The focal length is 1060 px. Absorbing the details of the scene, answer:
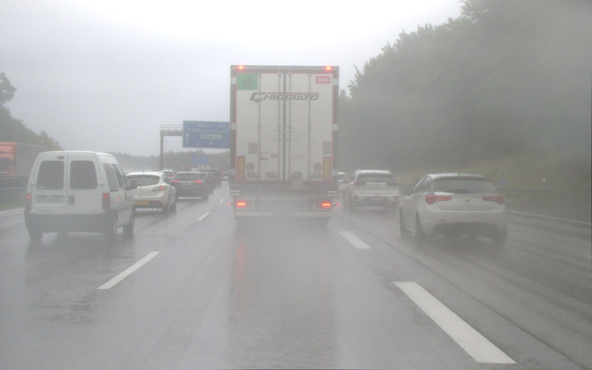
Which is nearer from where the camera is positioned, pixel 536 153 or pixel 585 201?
pixel 585 201

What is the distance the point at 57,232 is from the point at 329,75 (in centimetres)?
750

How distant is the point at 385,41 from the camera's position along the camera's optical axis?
81.2 ft

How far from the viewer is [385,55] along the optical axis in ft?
81.6

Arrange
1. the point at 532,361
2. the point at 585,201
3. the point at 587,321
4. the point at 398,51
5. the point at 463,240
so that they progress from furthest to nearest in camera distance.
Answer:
the point at 585,201 → the point at 398,51 → the point at 463,240 → the point at 587,321 → the point at 532,361

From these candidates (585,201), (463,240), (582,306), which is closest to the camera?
(582,306)

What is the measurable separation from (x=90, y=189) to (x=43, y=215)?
105cm

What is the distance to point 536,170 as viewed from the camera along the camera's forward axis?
66.0 meters

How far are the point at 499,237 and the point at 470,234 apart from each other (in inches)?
21.2

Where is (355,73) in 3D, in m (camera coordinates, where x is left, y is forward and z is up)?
(-1.46, 24.97, 2.52)

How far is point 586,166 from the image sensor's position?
195ft

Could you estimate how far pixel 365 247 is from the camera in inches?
813

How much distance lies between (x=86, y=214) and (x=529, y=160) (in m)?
46.8

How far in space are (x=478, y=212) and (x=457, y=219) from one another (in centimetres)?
41

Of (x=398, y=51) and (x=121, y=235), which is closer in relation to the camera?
(x=121, y=235)

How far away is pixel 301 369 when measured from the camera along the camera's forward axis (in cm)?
2487

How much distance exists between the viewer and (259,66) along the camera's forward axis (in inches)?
982

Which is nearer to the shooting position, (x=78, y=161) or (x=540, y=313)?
(x=540, y=313)

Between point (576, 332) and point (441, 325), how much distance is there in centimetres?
127

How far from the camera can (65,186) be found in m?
21.2

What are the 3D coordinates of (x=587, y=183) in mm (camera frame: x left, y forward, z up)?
(-15853, 57067, -149)

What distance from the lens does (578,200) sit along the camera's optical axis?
54.1 metres

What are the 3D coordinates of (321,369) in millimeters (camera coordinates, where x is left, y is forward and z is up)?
(-650, 24901, -4412)
